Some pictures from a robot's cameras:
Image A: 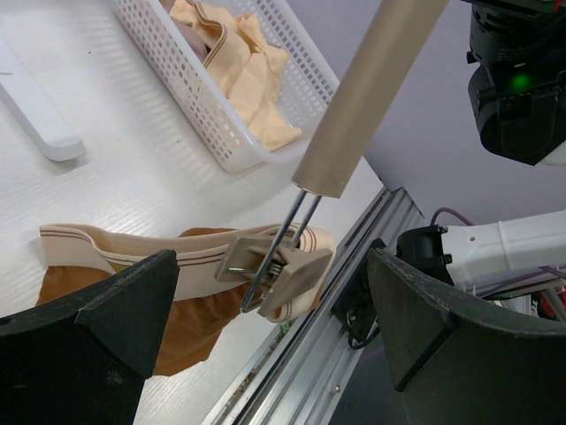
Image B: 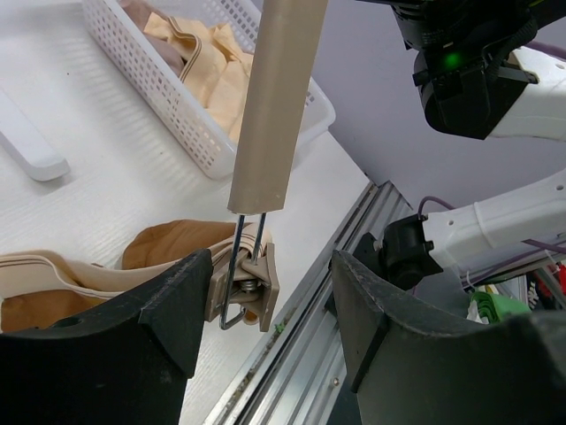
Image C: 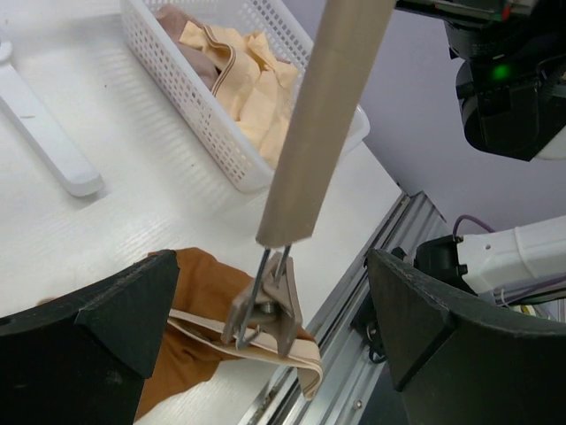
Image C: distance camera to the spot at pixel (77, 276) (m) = 0.326
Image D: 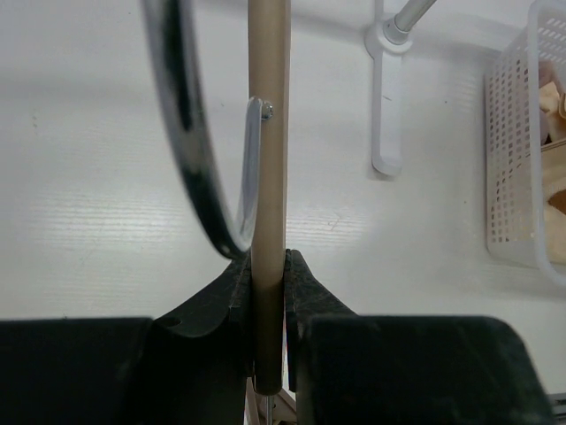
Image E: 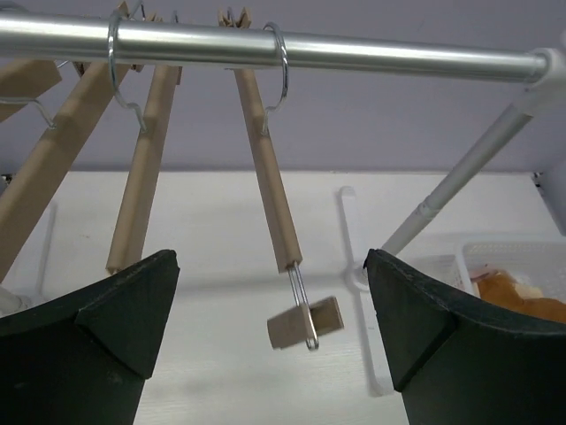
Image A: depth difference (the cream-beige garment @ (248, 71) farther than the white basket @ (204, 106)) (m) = 0.091
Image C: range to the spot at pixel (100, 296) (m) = 0.093
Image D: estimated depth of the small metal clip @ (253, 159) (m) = 0.097
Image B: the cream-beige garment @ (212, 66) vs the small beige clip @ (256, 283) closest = small beige clip
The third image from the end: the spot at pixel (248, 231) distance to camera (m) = 0.459
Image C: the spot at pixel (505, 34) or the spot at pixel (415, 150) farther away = spot at pixel (415, 150)
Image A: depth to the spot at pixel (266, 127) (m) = 0.521
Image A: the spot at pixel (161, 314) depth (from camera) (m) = 0.130
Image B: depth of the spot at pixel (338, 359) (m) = 0.476
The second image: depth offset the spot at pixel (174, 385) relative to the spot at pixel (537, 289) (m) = -1.103
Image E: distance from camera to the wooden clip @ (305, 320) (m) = 0.197
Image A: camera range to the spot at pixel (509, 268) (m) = 0.428
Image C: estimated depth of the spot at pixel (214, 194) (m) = 0.454
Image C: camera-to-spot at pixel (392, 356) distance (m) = 0.118
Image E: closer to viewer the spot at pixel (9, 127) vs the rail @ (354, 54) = rail @ (354, 54)
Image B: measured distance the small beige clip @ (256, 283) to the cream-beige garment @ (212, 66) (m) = 0.437
